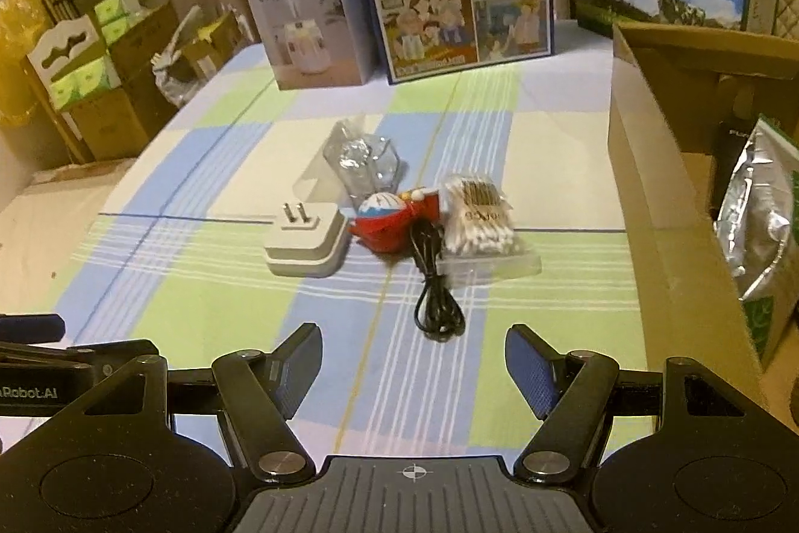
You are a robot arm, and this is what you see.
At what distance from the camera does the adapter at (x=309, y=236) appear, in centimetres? 35.2 centimetres.
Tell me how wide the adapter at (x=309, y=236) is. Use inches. 2.7 inches.
